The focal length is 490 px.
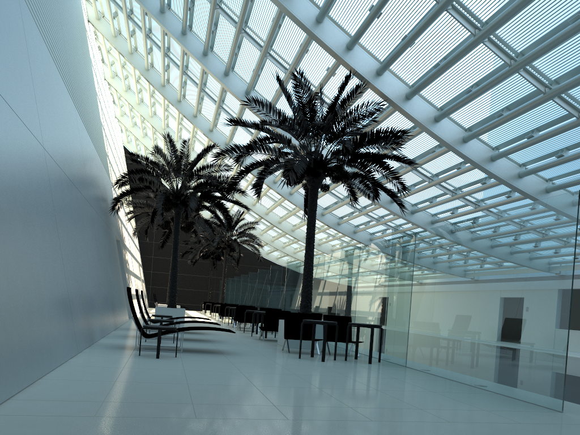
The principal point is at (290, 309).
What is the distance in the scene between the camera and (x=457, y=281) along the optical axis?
816cm

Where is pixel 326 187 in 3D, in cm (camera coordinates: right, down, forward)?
(97, -325, 1315)

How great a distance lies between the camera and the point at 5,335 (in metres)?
4.60

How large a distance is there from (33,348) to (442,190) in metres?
14.2

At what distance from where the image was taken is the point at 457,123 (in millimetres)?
13072

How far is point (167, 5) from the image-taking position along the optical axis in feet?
55.7

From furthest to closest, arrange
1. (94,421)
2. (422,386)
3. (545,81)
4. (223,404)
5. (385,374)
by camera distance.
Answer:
(545,81), (385,374), (422,386), (223,404), (94,421)

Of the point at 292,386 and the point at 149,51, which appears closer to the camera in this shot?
the point at 292,386

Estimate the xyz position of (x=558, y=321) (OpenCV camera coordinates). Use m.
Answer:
(3.26, 0.15, 6.01)

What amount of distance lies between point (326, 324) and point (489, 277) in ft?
10.6

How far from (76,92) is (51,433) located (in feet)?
41.3

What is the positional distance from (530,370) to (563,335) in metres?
0.71

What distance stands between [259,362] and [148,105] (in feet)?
80.5

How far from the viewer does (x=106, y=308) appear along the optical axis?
12.5 m

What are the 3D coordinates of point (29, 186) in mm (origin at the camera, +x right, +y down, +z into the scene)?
(-3383, -1600, 6405)

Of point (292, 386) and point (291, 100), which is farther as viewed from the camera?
point (291, 100)

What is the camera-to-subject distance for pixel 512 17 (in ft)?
29.2

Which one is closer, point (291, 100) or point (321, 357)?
point (321, 357)

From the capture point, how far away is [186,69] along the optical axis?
2027 cm

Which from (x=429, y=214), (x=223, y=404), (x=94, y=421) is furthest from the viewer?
(x=429, y=214)

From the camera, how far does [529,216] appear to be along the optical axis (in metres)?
6.62

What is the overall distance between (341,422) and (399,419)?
2.16 feet

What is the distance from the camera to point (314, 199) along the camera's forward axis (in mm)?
12597
